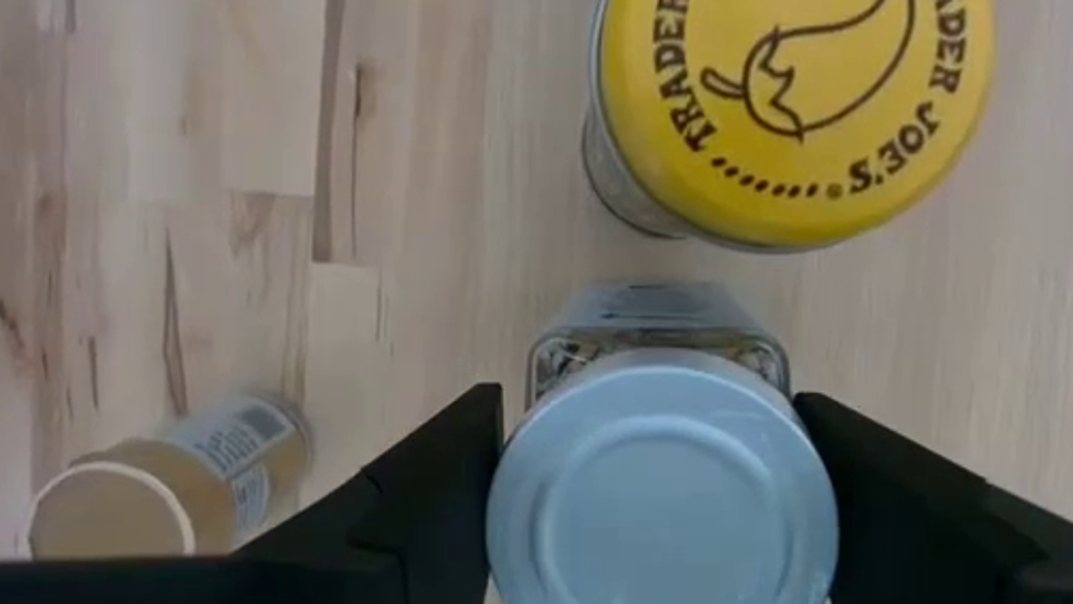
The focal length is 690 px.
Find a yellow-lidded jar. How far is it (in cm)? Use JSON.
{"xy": [794, 22], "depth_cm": 8.1}
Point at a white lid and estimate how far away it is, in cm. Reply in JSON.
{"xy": [662, 521], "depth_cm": 8.6}
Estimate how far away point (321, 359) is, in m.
0.341
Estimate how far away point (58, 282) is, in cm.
33.5
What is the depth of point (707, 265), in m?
0.194
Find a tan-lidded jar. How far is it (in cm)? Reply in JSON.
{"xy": [169, 496], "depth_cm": 23.4}
